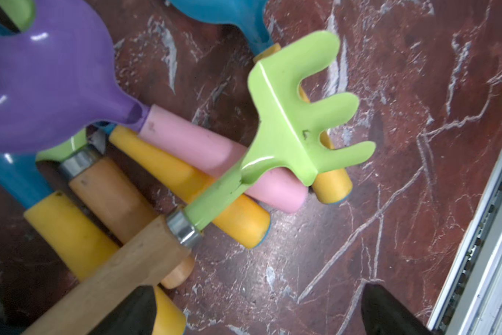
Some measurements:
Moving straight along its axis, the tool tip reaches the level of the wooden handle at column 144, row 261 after 1.6 cm.
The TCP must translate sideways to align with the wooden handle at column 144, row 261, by 5.0 cm to the left.
